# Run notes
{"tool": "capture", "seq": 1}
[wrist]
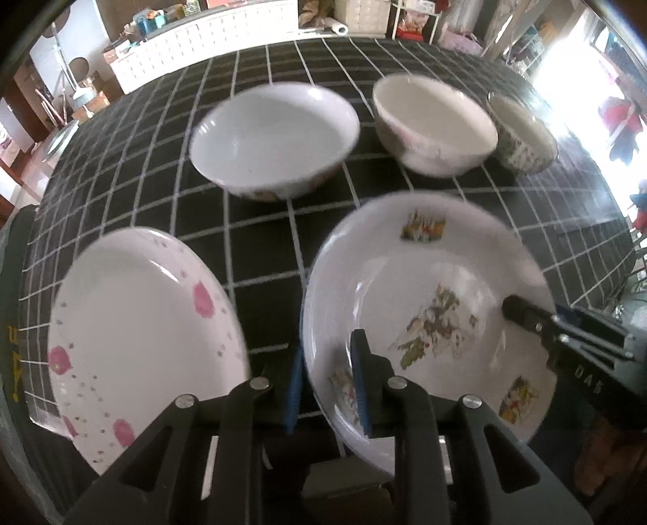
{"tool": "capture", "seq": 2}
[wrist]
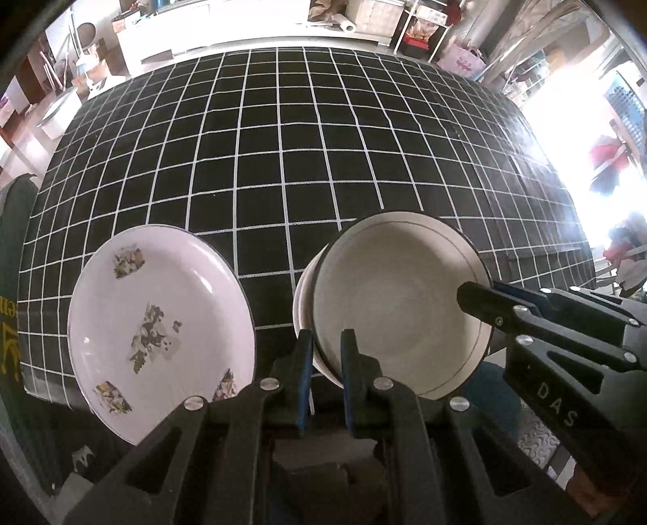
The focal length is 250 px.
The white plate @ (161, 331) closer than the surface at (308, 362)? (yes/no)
no

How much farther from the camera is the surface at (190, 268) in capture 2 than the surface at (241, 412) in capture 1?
0.109 metres

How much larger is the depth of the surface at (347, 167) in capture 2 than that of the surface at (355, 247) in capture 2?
0.114 metres

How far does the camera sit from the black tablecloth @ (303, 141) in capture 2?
0.247 metres

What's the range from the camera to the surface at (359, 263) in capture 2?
0.135 metres

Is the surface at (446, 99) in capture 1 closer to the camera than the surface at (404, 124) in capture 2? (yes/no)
yes

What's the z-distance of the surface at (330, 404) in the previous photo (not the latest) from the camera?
0.113 metres

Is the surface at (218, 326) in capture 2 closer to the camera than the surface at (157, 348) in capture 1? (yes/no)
no

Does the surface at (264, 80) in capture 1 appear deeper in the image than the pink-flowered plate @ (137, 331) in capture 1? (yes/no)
yes

